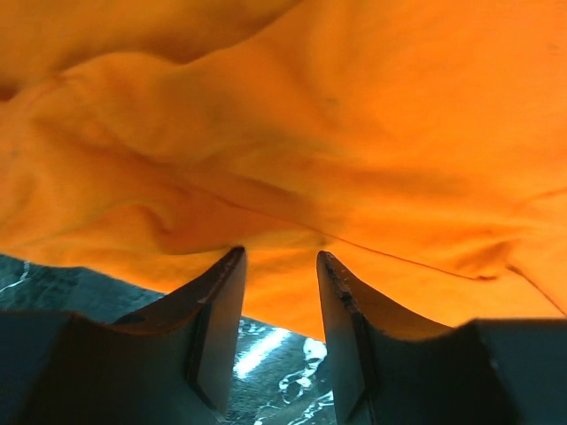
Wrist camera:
[request] For this image, determine the depth of the spot at pixel (312, 133). Measure in centimetres.
[reply] 12.7
[request] I want to know how far the spot at pixel (496, 58) is from the camera. Measure in centimetres.
[reply] 12.4
[request] Please report the distance between the lens and the spot at pixel (344, 73). Measure in centimetres.
[reply] 11.8
